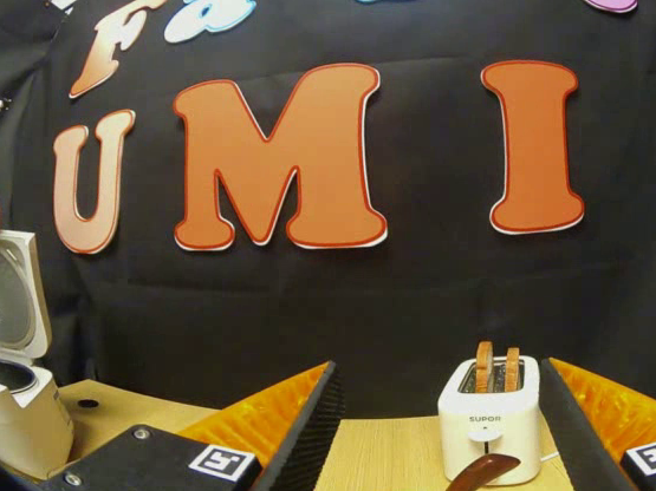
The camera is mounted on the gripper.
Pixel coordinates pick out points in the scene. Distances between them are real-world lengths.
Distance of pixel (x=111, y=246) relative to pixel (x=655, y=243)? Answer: around 36.1 inches
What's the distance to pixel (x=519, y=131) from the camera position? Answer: around 17.9 inches
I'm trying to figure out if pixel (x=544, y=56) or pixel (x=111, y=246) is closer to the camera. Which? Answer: pixel (x=544, y=56)
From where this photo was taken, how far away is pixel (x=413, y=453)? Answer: around 18.3 inches
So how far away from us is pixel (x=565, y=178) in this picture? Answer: around 17.7 inches
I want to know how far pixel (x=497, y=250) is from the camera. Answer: around 19.1 inches
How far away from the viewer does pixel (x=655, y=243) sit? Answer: around 16.6 inches
